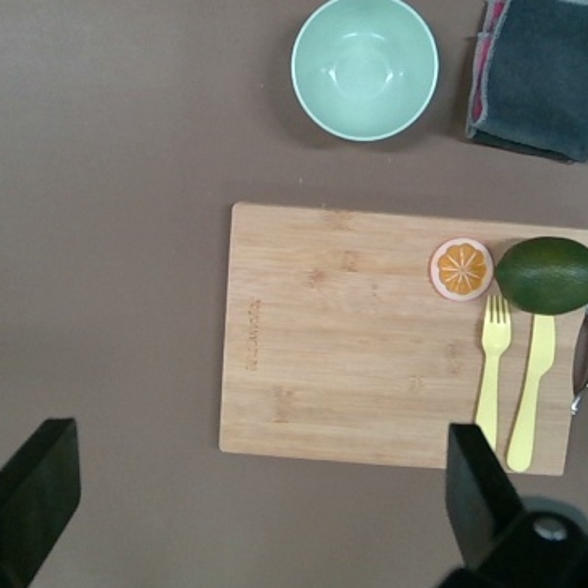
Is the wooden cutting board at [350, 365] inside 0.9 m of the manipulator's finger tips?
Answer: Yep.
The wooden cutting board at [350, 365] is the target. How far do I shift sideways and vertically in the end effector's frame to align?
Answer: Right 0.052 m; down 0.133 m.
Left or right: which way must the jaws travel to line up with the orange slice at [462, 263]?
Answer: right
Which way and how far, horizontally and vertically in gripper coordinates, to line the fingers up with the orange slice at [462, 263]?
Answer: Right 0.152 m; down 0.035 m.
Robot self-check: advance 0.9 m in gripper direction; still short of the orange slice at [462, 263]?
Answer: Nope.
